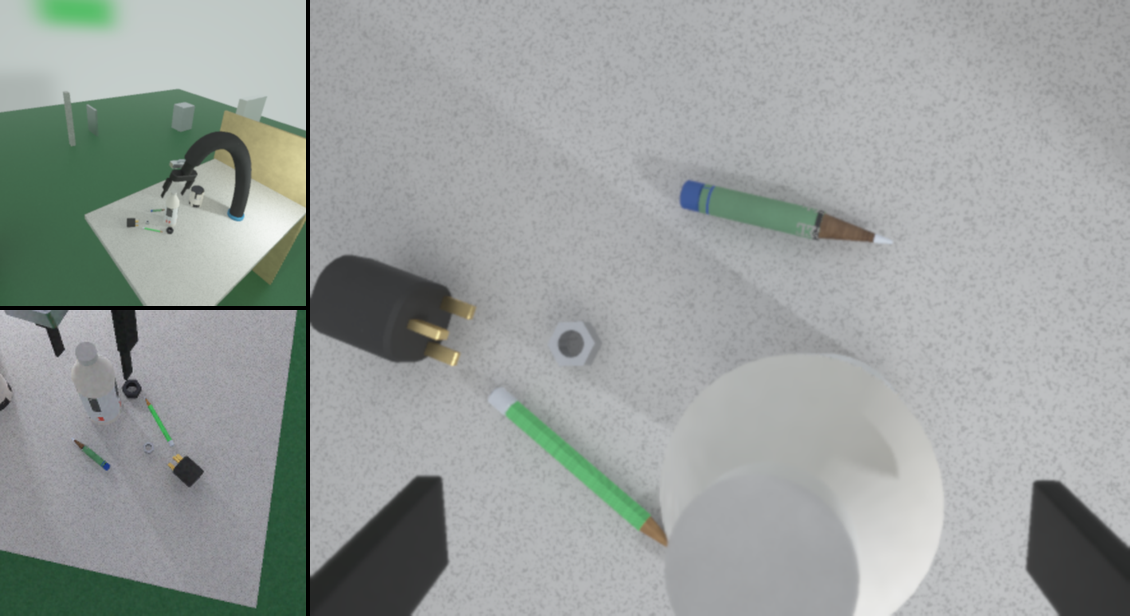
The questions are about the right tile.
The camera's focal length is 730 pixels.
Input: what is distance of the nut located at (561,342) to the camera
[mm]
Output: 328 millimeters.
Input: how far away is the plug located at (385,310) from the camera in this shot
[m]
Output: 0.304 meters.
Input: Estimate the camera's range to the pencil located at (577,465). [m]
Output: 0.321 meters.
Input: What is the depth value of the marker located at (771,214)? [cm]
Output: 30.7 centimeters.
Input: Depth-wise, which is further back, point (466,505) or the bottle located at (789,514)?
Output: Point (466,505).
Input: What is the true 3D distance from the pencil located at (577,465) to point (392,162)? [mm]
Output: 174 millimeters.
